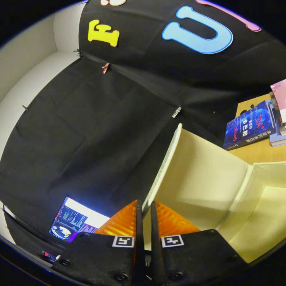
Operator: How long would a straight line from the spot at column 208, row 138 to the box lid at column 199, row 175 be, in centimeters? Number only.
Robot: 86.2
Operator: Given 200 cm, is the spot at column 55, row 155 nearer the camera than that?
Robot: Yes.
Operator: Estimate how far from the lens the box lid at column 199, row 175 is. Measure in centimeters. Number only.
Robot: 17.5
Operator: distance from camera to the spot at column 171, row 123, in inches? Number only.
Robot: 36.8
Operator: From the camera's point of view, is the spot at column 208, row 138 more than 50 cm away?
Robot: Yes.
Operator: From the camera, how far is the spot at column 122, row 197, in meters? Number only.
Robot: 0.819
